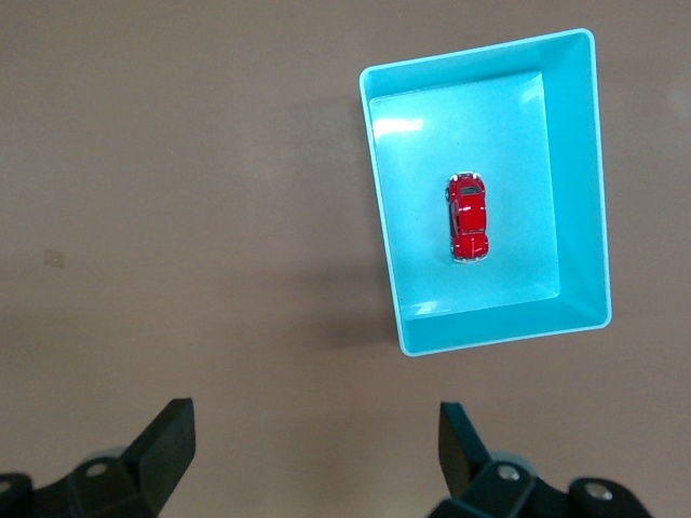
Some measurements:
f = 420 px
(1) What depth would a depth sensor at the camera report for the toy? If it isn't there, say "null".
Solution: 514 mm
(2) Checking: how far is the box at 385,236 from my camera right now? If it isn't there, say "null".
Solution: 468 mm
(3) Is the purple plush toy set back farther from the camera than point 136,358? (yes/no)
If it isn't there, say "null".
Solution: null
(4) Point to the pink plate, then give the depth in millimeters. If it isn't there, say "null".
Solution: null
